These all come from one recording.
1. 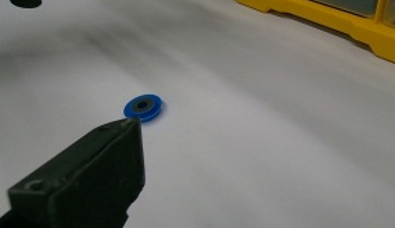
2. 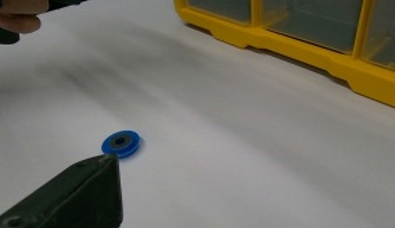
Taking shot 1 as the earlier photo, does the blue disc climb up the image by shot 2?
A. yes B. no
B.
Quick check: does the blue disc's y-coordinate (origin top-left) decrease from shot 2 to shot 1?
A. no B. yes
B.
